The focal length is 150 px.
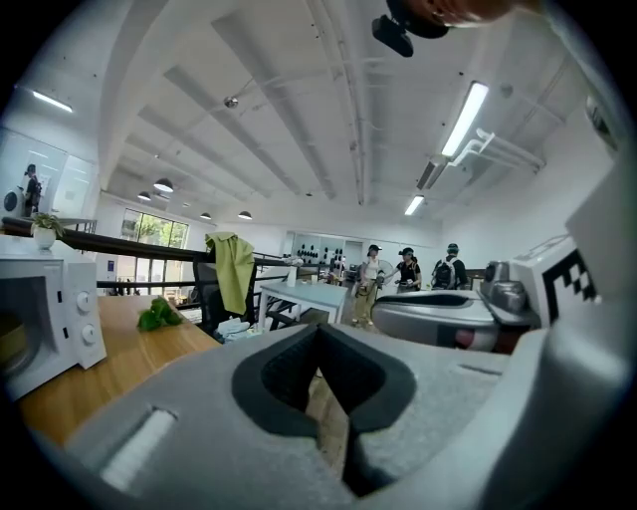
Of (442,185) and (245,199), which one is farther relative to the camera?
(245,199)

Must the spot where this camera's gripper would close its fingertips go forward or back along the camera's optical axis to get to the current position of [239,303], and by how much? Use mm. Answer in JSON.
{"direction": "forward", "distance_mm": 844}

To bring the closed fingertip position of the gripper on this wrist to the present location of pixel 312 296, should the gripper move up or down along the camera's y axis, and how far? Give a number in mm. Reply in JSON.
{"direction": "down", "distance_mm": 371}

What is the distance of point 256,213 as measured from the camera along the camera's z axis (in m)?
5.470

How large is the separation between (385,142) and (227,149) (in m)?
3.752

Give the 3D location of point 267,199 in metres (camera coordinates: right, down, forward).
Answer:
(-1.937, -1.972, 5.474)

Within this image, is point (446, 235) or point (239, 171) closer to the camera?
point (446, 235)

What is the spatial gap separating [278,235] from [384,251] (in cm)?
363.1

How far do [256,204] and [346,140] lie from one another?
14.141 ft

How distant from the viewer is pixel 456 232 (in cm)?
311.5

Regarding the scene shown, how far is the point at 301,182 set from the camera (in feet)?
15.467

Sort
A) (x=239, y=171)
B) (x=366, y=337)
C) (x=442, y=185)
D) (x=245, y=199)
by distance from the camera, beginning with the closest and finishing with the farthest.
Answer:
(x=366, y=337) → (x=442, y=185) → (x=239, y=171) → (x=245, y=199)

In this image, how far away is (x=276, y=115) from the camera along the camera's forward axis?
2138 mm

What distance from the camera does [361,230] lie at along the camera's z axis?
474.1cm

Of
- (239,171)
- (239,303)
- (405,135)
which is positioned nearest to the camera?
(239,303)

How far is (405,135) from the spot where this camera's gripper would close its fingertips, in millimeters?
3106

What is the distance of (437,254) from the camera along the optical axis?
12.637ft

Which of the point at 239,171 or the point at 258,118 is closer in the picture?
the point at 258,118

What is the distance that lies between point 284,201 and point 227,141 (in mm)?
2822

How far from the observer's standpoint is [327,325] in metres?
0.104

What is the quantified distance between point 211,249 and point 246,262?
0.254m

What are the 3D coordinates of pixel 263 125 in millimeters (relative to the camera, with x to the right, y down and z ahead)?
(-1090, -2534, 2404)

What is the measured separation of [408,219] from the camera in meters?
4.282

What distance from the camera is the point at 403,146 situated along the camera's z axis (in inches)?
87.46

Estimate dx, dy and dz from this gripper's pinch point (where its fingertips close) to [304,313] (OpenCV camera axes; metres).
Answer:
(-0.272, 1.175, 2.703)

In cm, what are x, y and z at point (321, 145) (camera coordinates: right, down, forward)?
(9.6, -225.5, 284.8)

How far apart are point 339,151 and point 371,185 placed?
1.421 metres
